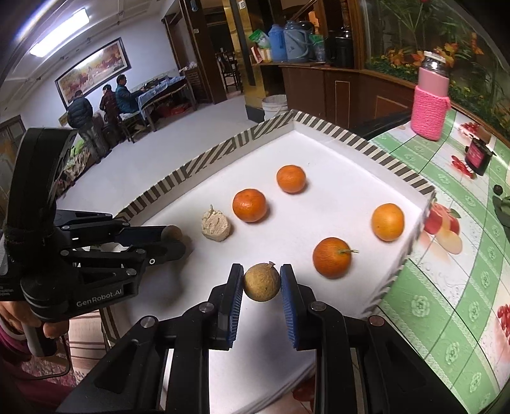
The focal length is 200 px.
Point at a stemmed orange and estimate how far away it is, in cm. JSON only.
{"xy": [332, 257], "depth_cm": 13.3}
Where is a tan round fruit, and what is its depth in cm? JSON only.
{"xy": [262, 282], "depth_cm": 10.8}
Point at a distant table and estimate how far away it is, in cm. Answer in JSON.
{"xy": [160, 90], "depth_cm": 243.4}
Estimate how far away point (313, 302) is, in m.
0.080
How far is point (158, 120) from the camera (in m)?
3.148
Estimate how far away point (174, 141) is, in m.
2.263
